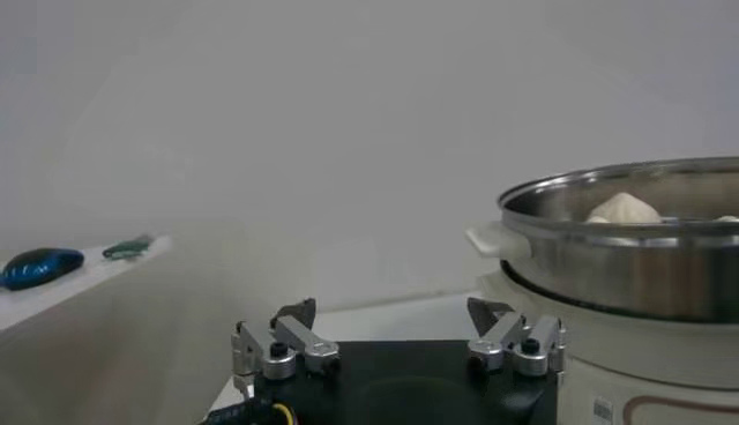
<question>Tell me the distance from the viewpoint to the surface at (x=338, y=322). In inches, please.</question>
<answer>~26.9 in.</answer>
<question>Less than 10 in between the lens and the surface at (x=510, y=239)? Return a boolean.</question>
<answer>False</answer>
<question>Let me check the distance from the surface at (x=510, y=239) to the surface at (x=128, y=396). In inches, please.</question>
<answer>~33.4 in.</answer>
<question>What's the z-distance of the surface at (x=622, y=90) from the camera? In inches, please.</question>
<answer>~25.1 in.</answer>
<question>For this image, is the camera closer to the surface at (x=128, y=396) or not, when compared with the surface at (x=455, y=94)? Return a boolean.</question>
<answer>False</answer>
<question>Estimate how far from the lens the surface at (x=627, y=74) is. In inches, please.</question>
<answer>~24.9 in.</answer>
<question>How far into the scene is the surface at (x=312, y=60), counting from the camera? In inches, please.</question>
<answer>~25.0 in.</answer>
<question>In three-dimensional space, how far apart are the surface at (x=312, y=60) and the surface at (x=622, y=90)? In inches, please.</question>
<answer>~20.8 in.</answer>
